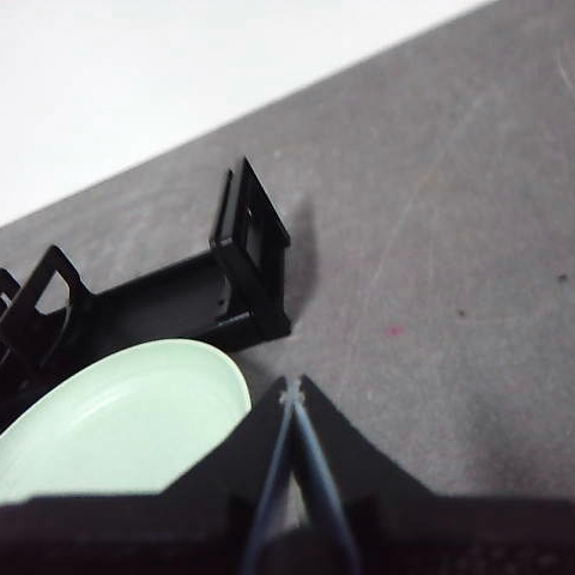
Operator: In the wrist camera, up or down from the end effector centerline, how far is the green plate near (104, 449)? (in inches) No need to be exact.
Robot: down 6
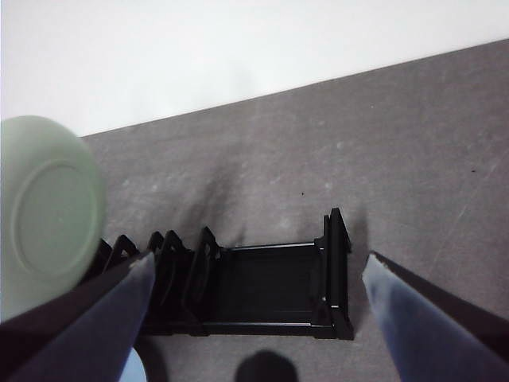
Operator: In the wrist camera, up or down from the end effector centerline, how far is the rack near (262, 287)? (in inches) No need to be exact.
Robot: down 8
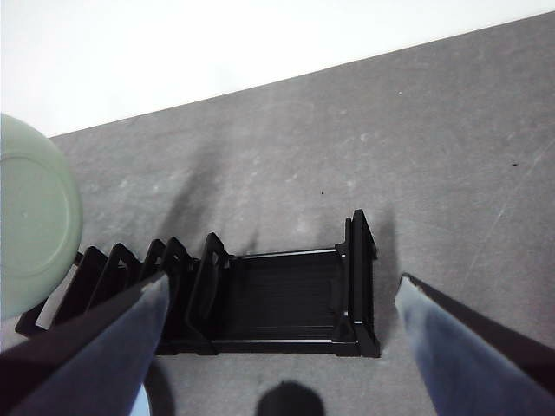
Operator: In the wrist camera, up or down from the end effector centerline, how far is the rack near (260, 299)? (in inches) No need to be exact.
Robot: down 7
